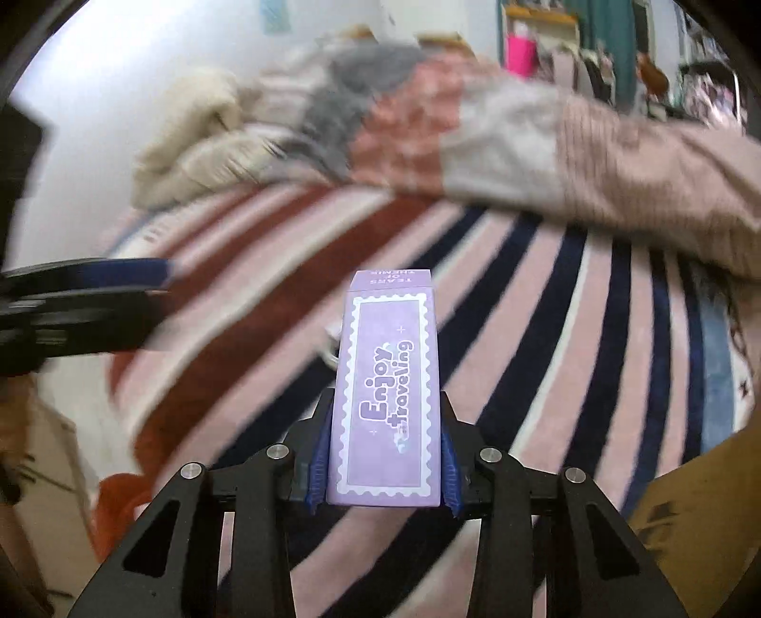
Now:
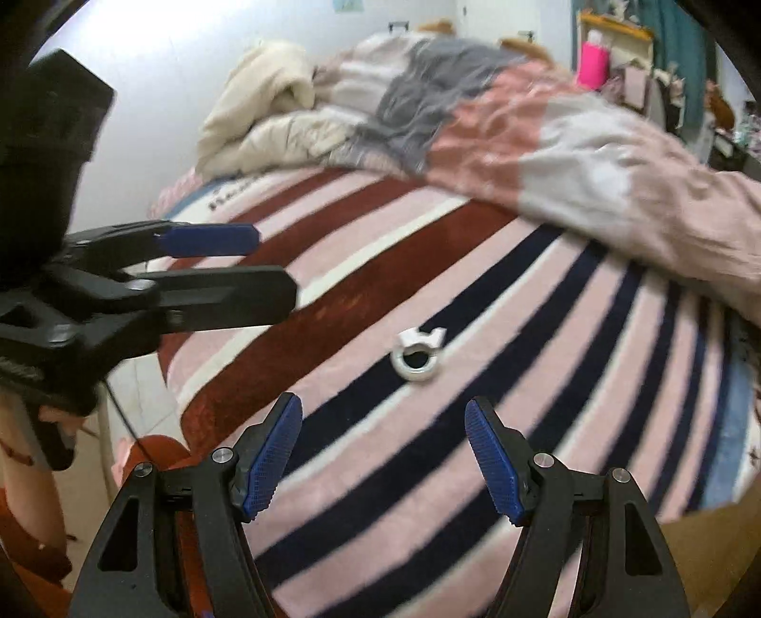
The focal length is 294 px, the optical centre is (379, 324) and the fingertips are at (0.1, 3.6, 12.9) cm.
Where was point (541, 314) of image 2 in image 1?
[480, 288]
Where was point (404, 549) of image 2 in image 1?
[367, 558]
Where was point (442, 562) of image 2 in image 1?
[412, 569]
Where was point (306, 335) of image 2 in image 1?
[238, 346]
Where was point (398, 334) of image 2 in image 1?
[327, 331]
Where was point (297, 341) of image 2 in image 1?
[230, 353]
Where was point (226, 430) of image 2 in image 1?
[172, 454]
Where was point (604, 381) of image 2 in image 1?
[561, 343]
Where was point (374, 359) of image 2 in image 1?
[303, 358]
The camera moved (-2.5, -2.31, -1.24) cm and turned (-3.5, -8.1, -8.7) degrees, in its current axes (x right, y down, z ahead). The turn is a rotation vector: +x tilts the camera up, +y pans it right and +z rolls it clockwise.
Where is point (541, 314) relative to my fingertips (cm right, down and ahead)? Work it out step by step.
Same point in image 1: (480, 288)
Lens distortion: significant, but it mostly cancels in the depth
Corrected for the turn = (480, 288) rotated by (3.5, 8.1, 8.7) degrees = (536, 287)
Shift in y = 287 - 314 = -27 px
Pixels from centre = 287 - 324 = -37 px
Depth = (focal length * move down - pixels from centre * move ahead) / shift = (294 * (-2.31) - (-37) * (-1.24)) / (-27) = (-679.14 - 45.88) / (-27) = -725.02 / (-27) = 26.9 cm
Right of the camera: about 16.7 cm
Down from the camera: about -1.0 cm
From the fingertips = (right, down, depth) - fingertips = (16.7, -1.0, 26.9) - (0.1, 3.6, 12.9) = (16.6, -4.6, 14.0) cm
Between the fingers? no
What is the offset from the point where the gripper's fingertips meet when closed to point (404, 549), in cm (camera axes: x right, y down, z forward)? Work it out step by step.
Same point in image 1: (367, 558)
Lens distortion: too large to triangulate
Depth: about 16.1 cm
Right of the camera: about 1.7 cm
Down from the camera: about 15.8 cm
From the fingertips = (right, down, depth) - fingertips = (1.7, 15.8, 16.1) - (0.1, 3.6, 12.9) = (1.6, 12.2, 3.2) cm
Between the fingers? no
